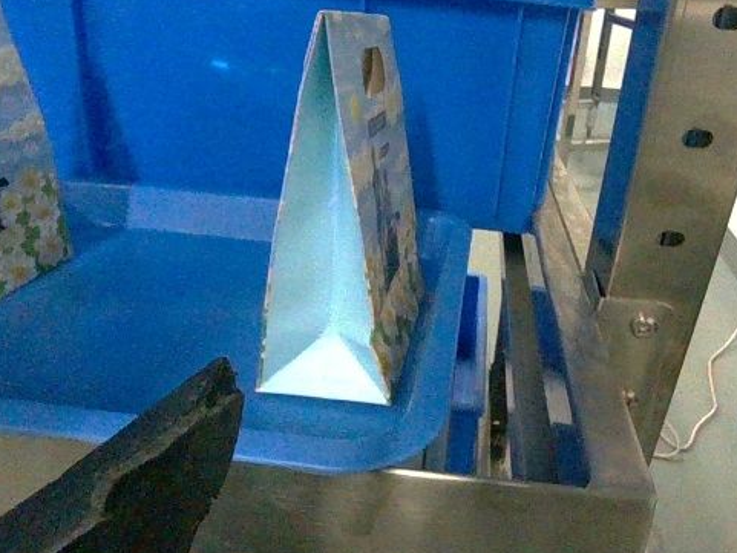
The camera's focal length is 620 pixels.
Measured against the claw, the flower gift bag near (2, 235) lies left.
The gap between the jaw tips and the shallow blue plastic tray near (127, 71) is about 0.40 meters.
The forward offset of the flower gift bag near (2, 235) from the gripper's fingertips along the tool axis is 0.20 meters.
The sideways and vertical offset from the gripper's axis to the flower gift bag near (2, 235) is 0.25 meters left and 0.09 meters down.
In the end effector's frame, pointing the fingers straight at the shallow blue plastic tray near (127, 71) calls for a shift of 0.23 meters left and 0.04 meters down.
